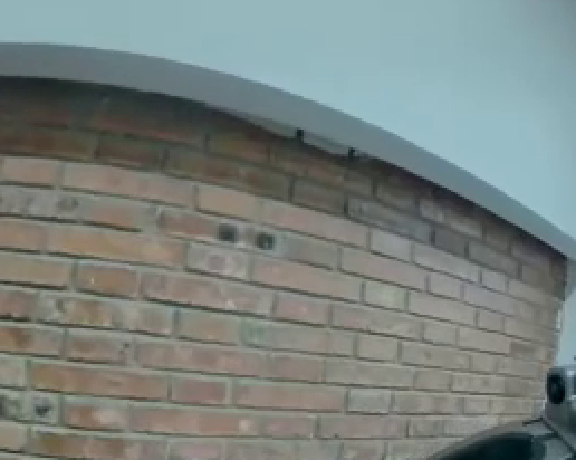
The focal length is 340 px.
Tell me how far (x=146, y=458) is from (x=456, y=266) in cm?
81.4

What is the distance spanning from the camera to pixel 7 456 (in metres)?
0.40

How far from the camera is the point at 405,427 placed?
2.118 feet

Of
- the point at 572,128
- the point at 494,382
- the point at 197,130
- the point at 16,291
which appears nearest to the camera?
the point at 16,291

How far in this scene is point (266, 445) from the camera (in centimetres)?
54.2

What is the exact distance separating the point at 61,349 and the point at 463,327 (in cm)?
87.6

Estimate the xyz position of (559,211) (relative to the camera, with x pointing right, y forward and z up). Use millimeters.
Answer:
(736, 811, 106)

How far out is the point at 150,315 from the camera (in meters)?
0.55

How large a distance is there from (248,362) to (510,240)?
2.690ft

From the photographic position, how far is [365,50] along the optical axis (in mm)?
661

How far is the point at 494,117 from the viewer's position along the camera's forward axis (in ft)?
2.53

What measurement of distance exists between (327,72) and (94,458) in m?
0.78

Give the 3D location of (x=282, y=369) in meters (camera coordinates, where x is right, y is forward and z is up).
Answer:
(-0.013, 0.593, -0.257)

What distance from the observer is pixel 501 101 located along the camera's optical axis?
0.80 metres

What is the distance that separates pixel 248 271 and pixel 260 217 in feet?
0.34

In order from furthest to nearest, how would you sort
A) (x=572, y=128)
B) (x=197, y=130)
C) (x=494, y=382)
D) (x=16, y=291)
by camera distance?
(x=572, y=128), (x=494, y=382), (x=197, y=130), (x=16, y=291)

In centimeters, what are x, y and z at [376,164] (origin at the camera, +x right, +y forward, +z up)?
(19.3, 77.5, 15.2)

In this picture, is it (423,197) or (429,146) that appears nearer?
(429,146)

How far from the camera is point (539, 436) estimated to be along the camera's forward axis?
0.13m

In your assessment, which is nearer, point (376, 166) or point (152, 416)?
point (152, 416)

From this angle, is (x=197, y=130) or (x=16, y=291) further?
(x=197, y=130)

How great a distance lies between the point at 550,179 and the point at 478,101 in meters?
0.31

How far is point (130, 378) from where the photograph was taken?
506mm
